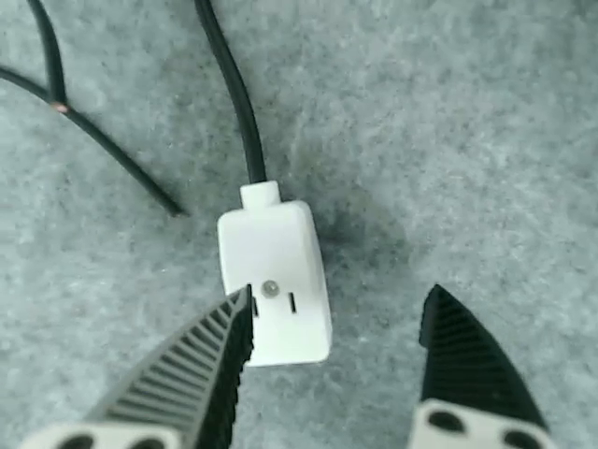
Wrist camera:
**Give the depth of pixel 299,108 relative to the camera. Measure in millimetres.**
135 millimetres.

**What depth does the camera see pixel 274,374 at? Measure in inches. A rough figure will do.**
Around 6 inches.

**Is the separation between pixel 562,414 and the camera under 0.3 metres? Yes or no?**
yes

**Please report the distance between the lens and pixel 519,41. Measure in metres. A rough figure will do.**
It's roughly 0.12 metres from the lens.

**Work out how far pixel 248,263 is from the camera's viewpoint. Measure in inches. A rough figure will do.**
Approximately 5 inches.

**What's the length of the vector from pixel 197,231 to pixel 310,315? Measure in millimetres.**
Just about 52 millimetres.

